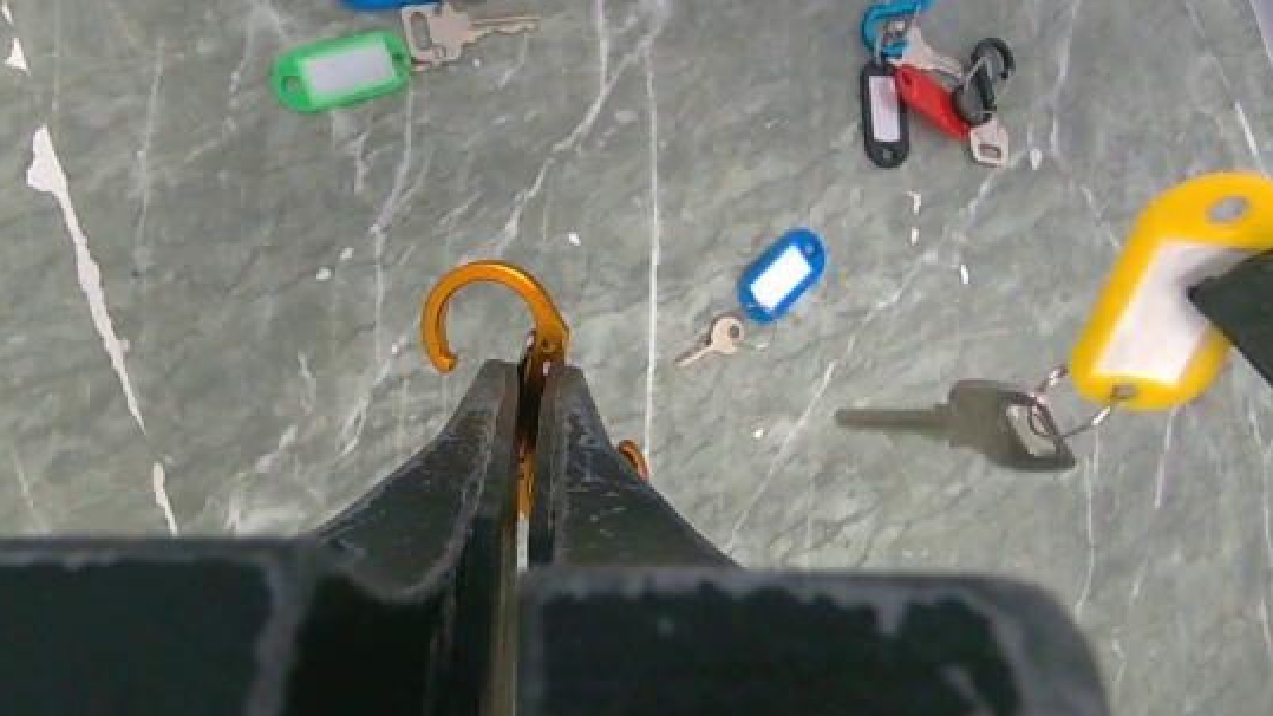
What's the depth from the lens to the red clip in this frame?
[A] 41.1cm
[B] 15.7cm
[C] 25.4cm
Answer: A
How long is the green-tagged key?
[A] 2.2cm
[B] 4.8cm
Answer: B
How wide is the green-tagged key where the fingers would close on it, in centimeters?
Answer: 2.3cm
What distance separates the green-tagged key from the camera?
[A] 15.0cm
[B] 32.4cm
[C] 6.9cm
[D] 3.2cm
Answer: B
